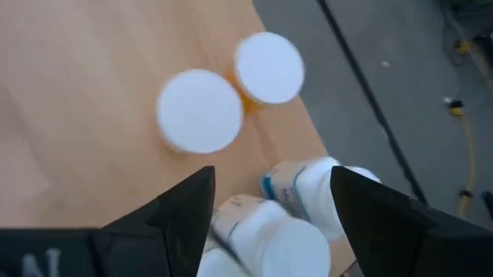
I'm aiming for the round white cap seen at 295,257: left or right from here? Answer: The round white cap seen at 295,257 lies to the gripper's right.
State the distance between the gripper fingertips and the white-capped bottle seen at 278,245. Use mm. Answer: From the fingertips, the distance to the white-capped bottle seen at 278,245 comes to 34 mm.
